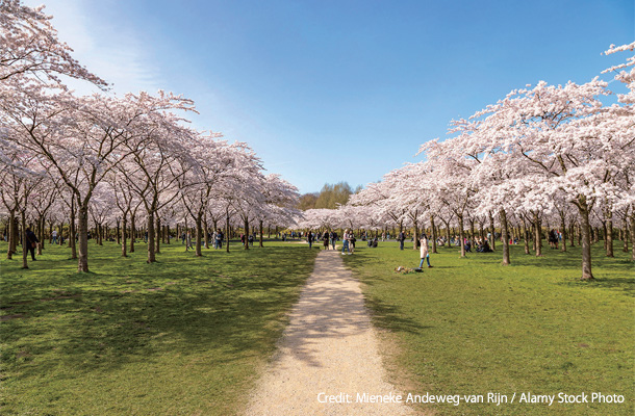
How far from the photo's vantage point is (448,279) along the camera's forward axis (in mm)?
15945

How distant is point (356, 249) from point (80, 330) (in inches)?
1254

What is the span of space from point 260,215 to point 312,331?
2531 centimetres

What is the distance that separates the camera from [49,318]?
28.7ft

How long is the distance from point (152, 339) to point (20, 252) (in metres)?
33.1

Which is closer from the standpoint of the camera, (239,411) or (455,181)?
(239,411)

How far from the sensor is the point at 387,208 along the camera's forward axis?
115ft

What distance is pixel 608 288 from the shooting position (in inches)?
511

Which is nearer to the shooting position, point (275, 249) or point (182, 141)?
point (182, 141)

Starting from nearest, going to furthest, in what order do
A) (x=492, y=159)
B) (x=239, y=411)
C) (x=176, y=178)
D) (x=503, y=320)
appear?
1. (x=239, y=411)
2. (x=503, y=320)
3. (x=492, y=159)
4. (x=176, y=178)

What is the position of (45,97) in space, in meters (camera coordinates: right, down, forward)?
(-11.09, -4.51, 12.95)

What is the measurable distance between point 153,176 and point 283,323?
1994 cm

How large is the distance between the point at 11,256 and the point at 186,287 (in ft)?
65.7

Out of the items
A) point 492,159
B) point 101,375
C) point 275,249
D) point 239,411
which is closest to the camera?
point 239,411

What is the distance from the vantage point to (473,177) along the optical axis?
1927 centimetres

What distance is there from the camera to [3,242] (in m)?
50.3

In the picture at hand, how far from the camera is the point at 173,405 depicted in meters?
4.96

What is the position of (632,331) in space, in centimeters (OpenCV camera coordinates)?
(782, 306, 789)

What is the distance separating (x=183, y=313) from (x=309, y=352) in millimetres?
4978

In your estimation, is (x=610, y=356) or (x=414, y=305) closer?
(x=610, y=356)

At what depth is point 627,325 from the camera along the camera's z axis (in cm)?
839

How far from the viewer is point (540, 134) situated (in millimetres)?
13609

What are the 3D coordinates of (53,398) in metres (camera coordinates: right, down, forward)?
(-4.20, 3.04, 5.07)
